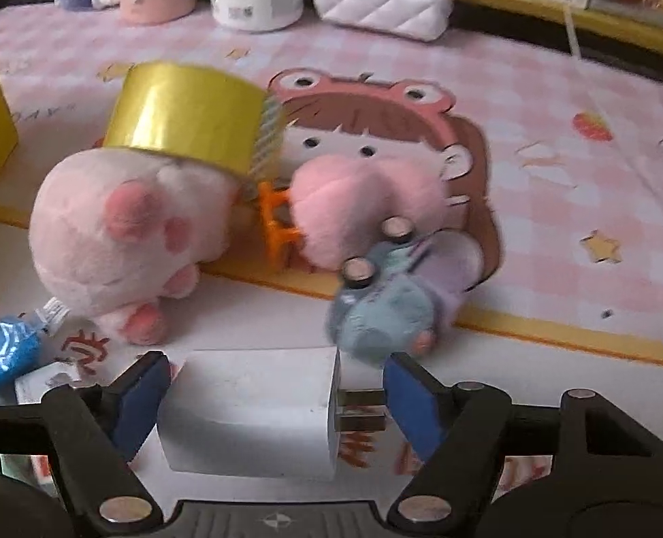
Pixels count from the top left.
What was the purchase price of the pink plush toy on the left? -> The photo cannot show its price.
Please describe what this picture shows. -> A robotic gripper is positioned around a white block-shaped object with two metal prongs, with plush toys, a roll of yellow tape and other small items on a surface with a pink checked cartoon pattern.
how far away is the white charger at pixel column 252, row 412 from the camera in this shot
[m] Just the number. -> 0.118
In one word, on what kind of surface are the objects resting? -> Table
